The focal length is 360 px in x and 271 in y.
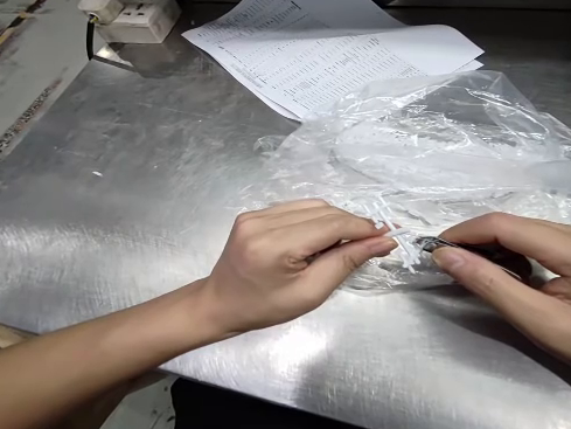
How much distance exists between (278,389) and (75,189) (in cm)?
29.9

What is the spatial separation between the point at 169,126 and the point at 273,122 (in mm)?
115

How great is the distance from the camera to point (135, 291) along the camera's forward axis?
0.315 m

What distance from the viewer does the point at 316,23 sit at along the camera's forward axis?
0.408 meters

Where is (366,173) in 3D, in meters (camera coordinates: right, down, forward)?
(0.072, -0.050, 0.319)

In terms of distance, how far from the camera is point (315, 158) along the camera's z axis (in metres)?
0.331

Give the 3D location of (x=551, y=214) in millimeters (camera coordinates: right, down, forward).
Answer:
(206, -1, 282)

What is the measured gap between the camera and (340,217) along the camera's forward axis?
21.5 centimetres

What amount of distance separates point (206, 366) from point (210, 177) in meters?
0.201

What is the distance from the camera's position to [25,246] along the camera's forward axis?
13.63 inches

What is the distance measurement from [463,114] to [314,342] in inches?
11.01

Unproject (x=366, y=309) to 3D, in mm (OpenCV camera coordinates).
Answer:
(60, 90, 282)

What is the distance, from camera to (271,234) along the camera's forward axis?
0.683ft

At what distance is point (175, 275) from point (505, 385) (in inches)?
9.95

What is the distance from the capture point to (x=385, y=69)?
364 mm

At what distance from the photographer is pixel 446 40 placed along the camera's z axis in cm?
35.3

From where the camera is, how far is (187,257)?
1.041 feet
